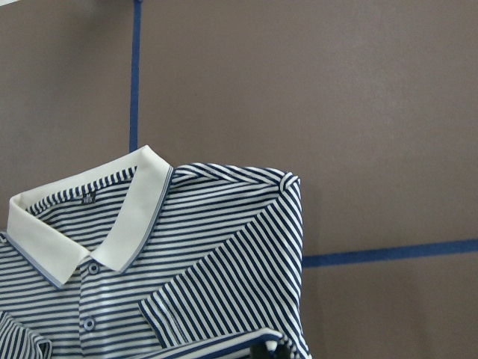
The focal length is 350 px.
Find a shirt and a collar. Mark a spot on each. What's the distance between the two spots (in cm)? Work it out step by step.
Shirt: at (135, 257), depth ~ 32.8 cm
Collar: at (55, 254), depth ~ 34.5 cm
Offset across the image ~ 8.5 cm
Depth offset = 34.5 - 32.8 = 1.7 cm
Total distance = sqrt(offset across the image**2 + depth offset**2) = sqrt(8.5**2 + 1.7**2) = 8.7 cm
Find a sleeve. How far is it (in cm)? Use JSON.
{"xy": [20, 343], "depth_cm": 32.1}
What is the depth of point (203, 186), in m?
0.338
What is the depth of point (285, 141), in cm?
33.3
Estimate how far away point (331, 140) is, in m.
0.324
